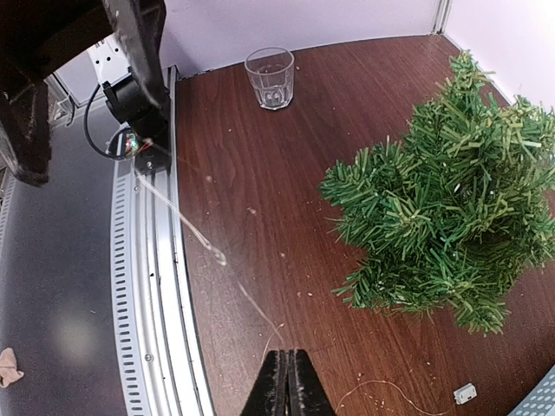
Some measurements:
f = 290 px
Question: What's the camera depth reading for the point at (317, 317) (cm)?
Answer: 34.7

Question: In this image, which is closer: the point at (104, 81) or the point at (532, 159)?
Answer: point at (532, 159)

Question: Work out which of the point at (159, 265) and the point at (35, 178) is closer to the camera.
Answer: point at (35, 178)

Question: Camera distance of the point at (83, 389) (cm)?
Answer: 30.8

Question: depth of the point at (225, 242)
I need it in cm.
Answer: 40.5

